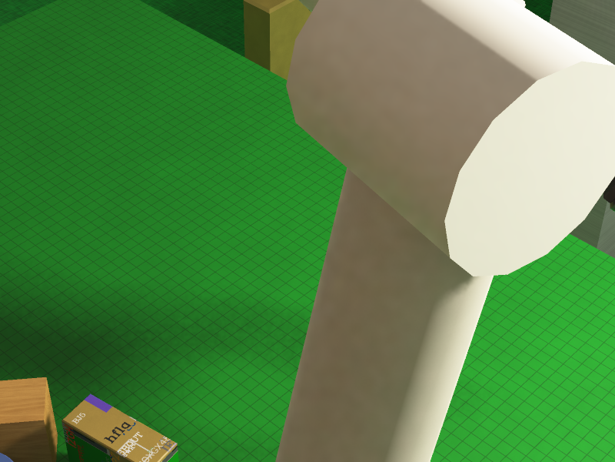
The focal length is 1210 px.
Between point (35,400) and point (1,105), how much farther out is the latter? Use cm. 37.9cm, approximately.
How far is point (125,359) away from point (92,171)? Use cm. Close to 25.0cm.
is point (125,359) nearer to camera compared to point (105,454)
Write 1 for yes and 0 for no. 0
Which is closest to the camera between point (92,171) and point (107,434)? Point (107,434) is closer.
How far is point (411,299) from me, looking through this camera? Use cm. Its depth is about 51.1cm.
